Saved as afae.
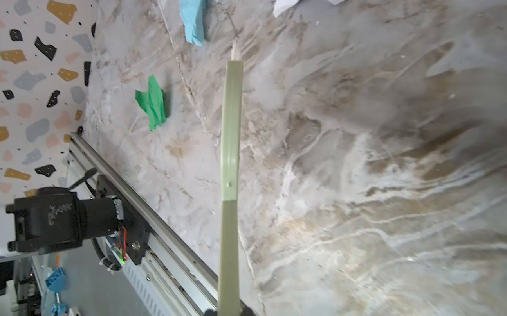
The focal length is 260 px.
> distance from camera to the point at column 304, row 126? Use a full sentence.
Relative to the camera, the point at column 304, row 126 sits at a depth of 242 mm.
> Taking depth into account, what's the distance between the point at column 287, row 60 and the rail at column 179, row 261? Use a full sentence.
In the real scene, the point at column 287, row 60 and the rail at column 179, row 261 are separated by 276 mm, point to point.
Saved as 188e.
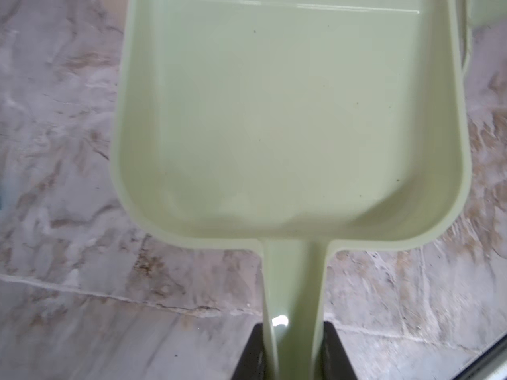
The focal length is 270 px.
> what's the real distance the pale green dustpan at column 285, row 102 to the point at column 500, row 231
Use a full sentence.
The pale green dustpan at column 285, row 102 and the point at column 500, row 231 are 290 mm apart.
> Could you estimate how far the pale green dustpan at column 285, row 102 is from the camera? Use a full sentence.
Looking through the camera, the pale green dustpan at column 285, row 102 is about 115 mm away.
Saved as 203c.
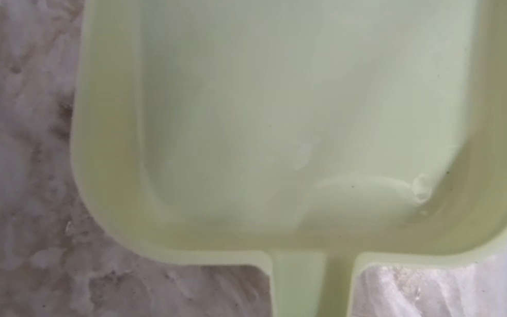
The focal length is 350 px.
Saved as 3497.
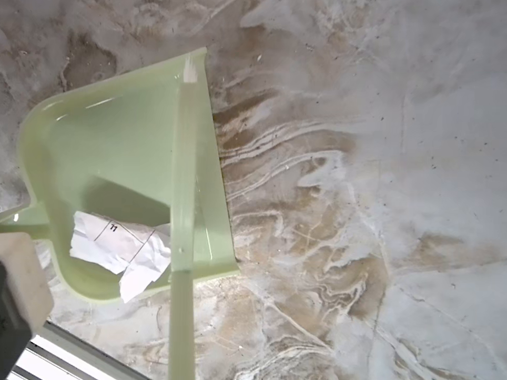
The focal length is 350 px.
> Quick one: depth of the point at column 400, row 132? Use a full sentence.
The camera's distance to the point at column 400, row 132 comes out to 233 mm.
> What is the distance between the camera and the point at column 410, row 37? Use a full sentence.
Seen from the camera, the point at column 410, row 37 lies at a depth of 223 mm.
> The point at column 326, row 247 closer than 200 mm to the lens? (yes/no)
no
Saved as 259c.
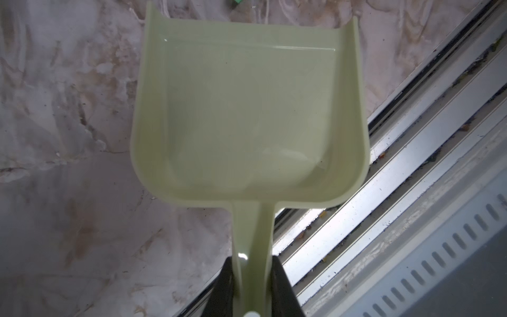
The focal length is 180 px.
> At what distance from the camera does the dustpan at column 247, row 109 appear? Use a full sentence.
Looking through the camera, the dustpan at column 247, row 109 is about 113 mm away.
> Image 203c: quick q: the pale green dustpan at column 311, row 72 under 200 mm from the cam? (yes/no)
yes
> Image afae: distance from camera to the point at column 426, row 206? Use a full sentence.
The image puts the point at column 426, row 206 at a depth of 186 mm.
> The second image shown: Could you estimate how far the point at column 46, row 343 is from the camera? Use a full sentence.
From the look of it, the point at column 46, row 343 is 305 mm from the camera.
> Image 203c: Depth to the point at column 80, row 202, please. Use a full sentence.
The point at column 80, row 202 is at a depth of 143 mm.
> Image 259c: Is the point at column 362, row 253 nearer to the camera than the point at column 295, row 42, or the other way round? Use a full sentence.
Of the point at column 295, row 42 and the point at column 362, row 253, nearest the camera position is the point at column 295, row 42.
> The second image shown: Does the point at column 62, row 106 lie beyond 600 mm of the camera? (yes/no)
no
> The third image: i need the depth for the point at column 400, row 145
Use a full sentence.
Relative to the camera, the point at column 400, row 145 sits at a depth of 108 mm.
